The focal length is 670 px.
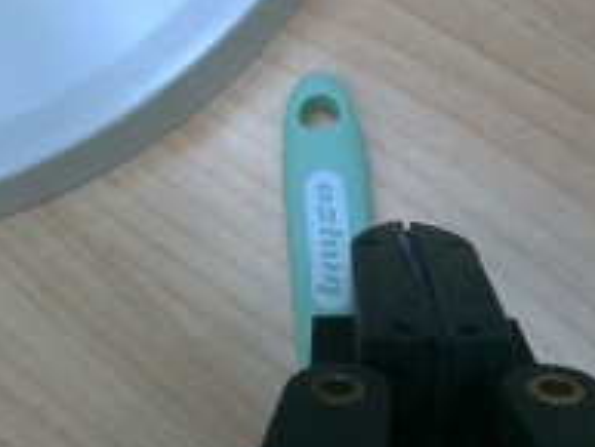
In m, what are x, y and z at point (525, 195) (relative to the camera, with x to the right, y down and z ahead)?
(0.042, -0.005, 0.119)

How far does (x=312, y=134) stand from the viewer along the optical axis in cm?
12.4

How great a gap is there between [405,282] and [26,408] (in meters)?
0.077

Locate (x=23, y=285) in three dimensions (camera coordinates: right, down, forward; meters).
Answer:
(-0.051, 0.012, 0.130)

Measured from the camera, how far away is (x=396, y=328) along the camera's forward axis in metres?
0.077

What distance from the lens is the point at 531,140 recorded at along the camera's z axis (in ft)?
0.402

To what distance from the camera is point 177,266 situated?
126mm

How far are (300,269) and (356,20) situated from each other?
5.8 centimetres

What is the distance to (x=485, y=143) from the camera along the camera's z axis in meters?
0.124

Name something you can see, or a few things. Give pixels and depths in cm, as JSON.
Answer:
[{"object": "mint-green handle", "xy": [328, 198], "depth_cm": 10.8}]

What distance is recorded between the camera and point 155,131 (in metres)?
0.133

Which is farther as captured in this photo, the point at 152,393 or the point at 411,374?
the point at 152,393

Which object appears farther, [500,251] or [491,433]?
[500,251]

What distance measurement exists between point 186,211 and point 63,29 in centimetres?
4.5

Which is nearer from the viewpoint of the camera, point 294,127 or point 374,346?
point 374,346

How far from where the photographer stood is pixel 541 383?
0.228ft

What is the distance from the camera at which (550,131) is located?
0.122 metres

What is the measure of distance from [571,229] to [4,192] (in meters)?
0.105
